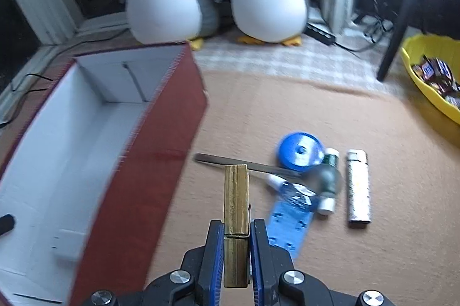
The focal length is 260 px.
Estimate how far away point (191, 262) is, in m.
0.088
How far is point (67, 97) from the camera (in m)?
0.294
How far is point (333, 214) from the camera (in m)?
0.240
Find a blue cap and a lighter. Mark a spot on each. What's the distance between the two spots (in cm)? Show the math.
Blue cap: pixel (301, 151), depth ≈ 26.7 cm
Lighter: pixel (356, 158), depth ≈ 25.9 cm
Gap in the image plane ≈ 6.3 cm
Depth gap = 26.7 − 25.9 = 0.8 cm
Total distance = √(gap in the image plane² + depth gap²) = √(6.3² + 0.8²) = 6.4 cm
